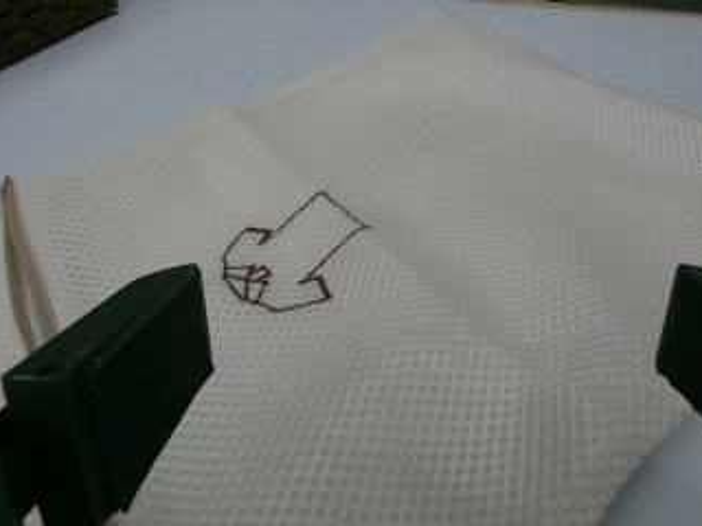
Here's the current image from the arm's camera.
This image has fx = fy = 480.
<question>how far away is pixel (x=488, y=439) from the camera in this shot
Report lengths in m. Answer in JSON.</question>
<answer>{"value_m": 0.142}</answer>
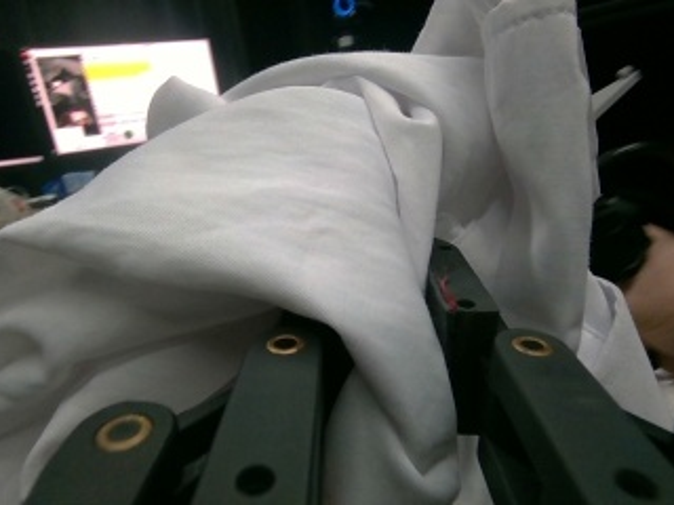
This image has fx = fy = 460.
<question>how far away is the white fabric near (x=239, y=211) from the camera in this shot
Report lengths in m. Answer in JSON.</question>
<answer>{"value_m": 0.083}</answer>
